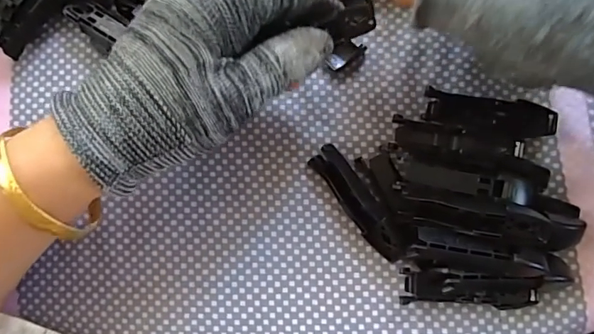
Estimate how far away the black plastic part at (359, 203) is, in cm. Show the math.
Edges: (316, 155), (404, 254)
Actual span ≈ 7.0 cm
Span in the image = √((404 − 316)² + (254 − 155)²) = 132 px
Focal length ≈ 460 px
Depth = focal length × actual span ÷ span in the image = 460 × 7.0 ÷ 132 = 24.4 cm
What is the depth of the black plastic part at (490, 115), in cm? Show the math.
Edges: (427, 105), (557, 124)
Actual span ≈ 7.1 cm
Span in the image = √((557 − 427)² + (124 − 105)²) = 131 px
Depth = focal length × actual span ÷ span in the image = 460 × 7.1 ÷ 131 = 24.9 cm
